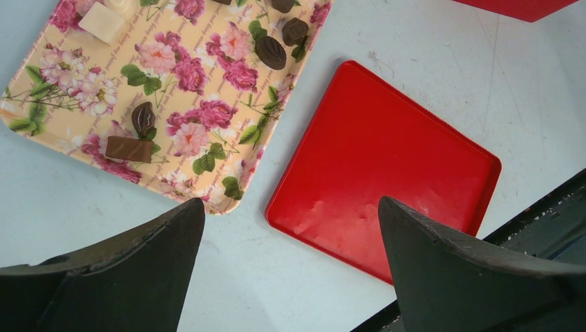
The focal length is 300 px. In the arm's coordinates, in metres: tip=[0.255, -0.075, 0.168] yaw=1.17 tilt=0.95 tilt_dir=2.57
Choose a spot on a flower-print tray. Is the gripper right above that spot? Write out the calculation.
Flower-print tray: pixel (173, 90)
Going straight down, the gripper lands at: (256, 191)
Error right in the picture ~ -0.080 m
Error up in the picture ~ 0.097 m
Picture right, in the arm's axes = (cos(yaw), sin(yaw)) = (cos(1.17), sin(1.17)) = (0.390, 0.921)
Picture up, in the arm's axes = (-sin(yaw), cos(yaw)) = (-0.921, 0.390)
Move = error right * picture right + error up * picture up = -0.080 * (0.390, 0.921) + 0.097 * (-0.921, 0.390) = (-0.121, -0.036) m
Target = tip + move = (0.255, -0.075) + (-0.121, -0.036) = (0.134, -0.111) m
Length of the move = sqrt((-0.121)**2 + (-0.036)**2) = 0.126 m
Lined up (within 0.02 m)? 0.126 >= 0.02, so no
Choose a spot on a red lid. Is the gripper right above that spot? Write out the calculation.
Red lid: pixel (387, 180)
Going straight down, the gripper lands at: (256, 191)
Error right in the picture ~ 0.151 m
Error up in the picture ~ 0.012 m
Picture right, in the arm's axes = (cos(yaw), sin(yaw)) = (cos(1.17), sin(1.17)) = (0.390, 0.921)
Picture up, in the arm's axes = (-sin(yaw), cos(yaw)) = (-0.921, 0.390)
Move = error right * picture right + error up * picture up = 0.151 * (0.390, 0.921) + 0.012 * (-0.921, 0.390) = (0.048, 0.144) m
Target = tip + move = (0.255, -0.075) + (0.048, 0.144) = (0.303, 0.069) m
Length of the move = sqrt(0.048**2 + 0.144**2) = 0.152 m
Lined up (within 0.02 m)? 0.152 >= 0.02, so no
